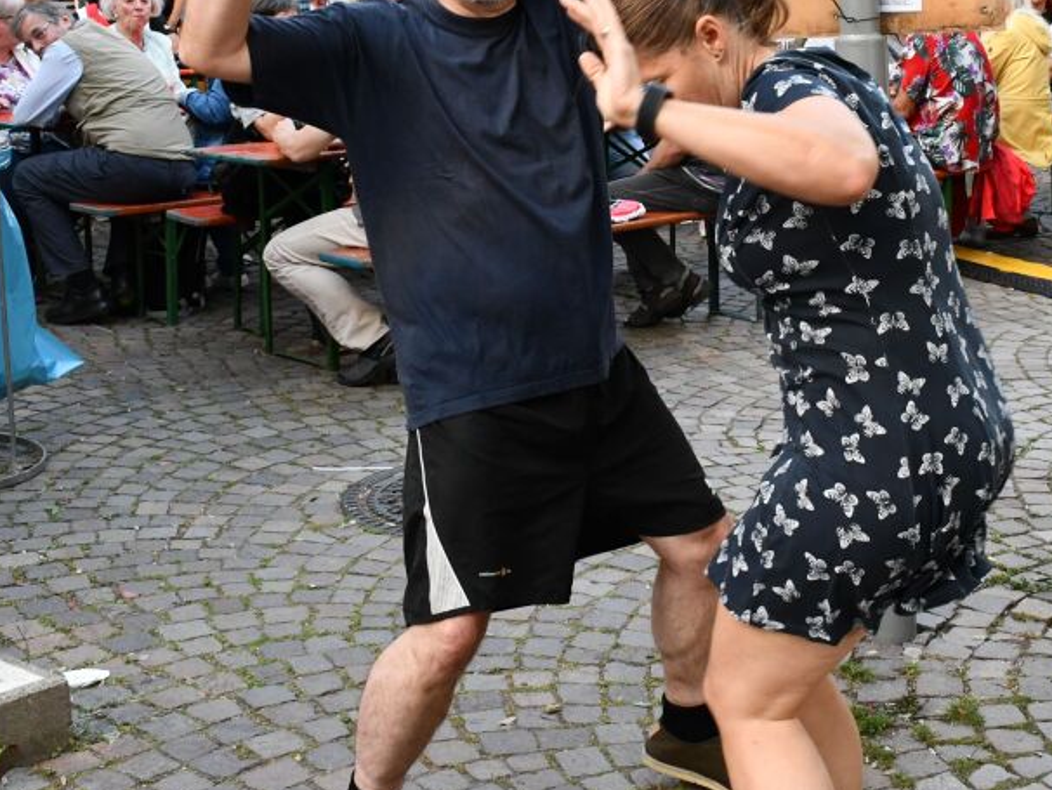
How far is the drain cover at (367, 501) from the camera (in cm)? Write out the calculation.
Edge pixels: (391, 468), (391, 535)
True size ≈ 21.1 cm
Size in the image = 535 − 468 = 67 px
Focal length ≈ 1850 px
Distance from the camera = focal length × true size ÷ size in the image = 1850 × 21.1 ÷ 67 = 582.6 cm
